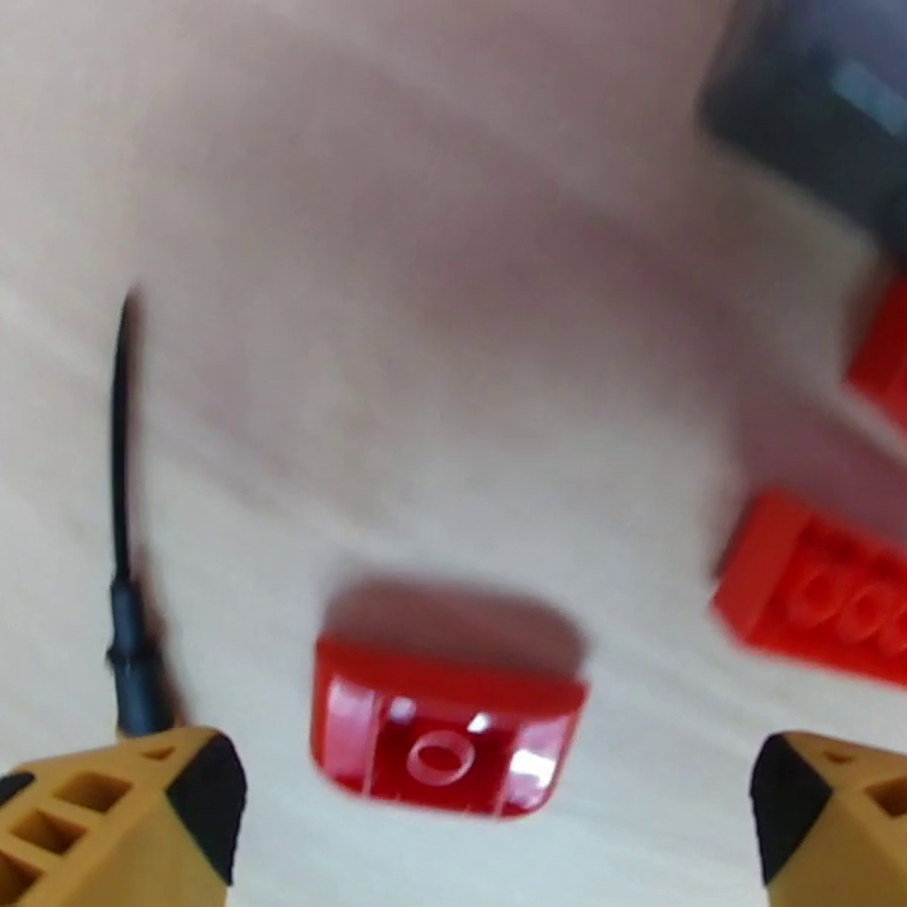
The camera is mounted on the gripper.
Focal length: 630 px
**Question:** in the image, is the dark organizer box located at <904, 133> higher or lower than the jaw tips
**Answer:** In the image, the dark organizer box located at <904, 133> appears higher than the jaw tips.

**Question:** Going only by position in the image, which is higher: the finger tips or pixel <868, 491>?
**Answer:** In the image, pixel <868, 491> appears higher than the finger tips.

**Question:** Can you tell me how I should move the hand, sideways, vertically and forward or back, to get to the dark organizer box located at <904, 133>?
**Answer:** 6 cm right, 10 cm up and 2 cm forward from the fingertips.

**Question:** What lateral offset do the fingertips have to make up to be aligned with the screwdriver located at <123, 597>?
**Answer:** From here, 9 cm left.

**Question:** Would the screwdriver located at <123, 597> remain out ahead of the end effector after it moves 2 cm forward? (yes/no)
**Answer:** Yes

